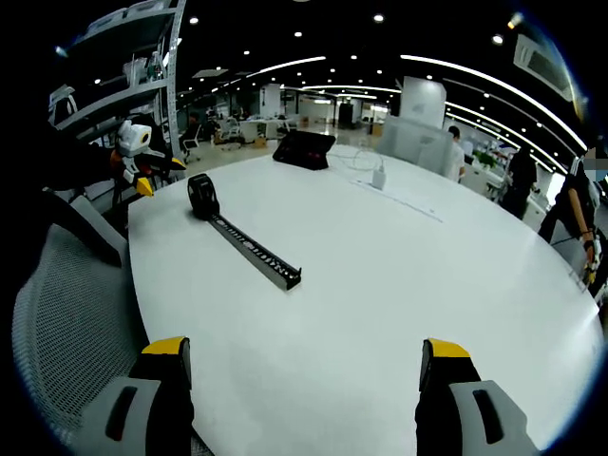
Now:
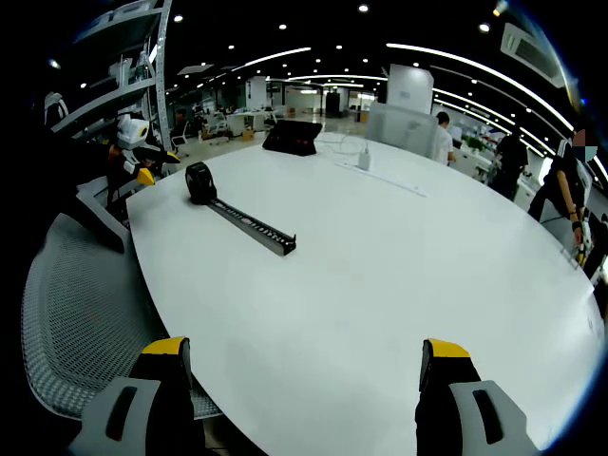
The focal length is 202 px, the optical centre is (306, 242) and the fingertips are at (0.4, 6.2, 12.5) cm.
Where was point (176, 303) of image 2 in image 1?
[170, 326]
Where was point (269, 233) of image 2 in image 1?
[272, 262]
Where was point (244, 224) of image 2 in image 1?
[246, 248]
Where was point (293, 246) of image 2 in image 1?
[297, 280]
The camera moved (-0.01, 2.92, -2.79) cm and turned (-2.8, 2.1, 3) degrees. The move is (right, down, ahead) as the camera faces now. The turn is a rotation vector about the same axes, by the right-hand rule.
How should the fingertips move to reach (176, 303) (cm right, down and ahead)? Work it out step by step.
In image 1: (170, 326)
Lens distortion: too large to triangulate
Depth ≈ 20.5 cm
Right of the camera ≈ -16.1 cm
Down from the camera ≈ 7.6 cm
From the fingertips = (right, down, depth) - fingertips = (-16.1, 7.6, 20.5) - (0.4, 6.2, 12.5) = (-16.5, 1.4, 8.0) cm
Between the fingers? no
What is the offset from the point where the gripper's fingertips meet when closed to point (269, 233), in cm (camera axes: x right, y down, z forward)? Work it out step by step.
In image 1: (272, 262)
Lens distortion: small
Without the rotation = (272, 262) rotated by (2.8, -2.1, -3) degrees = (265, 254)
Disparity in y = 254 - 233 = 21 px
Pixels from centre = 254 - 242 = 12 px
Depth = (focal length * move down - pixels from centre * move ahead) / disparity = (202 * 2.92 - 12 * (-2.79)) / 21 = (589.84 - (-33.48)) / 21 = 623.32 / 21 = 29.7 cm
Right of the camera = (x - centre x) * depth / focal length = (269 - 306) * 29.7 / 202 = -5.4 cm
Down from the camera = (y - centre y) * depth / focal length = (233 - 242) * 29.7 / 202 = -1.3 cm
From the fingertips = (right, down, depth) - fingertips = (-5.4, -1.3, 29.7) - (0.4, 6.2, 12.5) = (-5.8, -7.5, 17.2) cm
Between the fingers? no
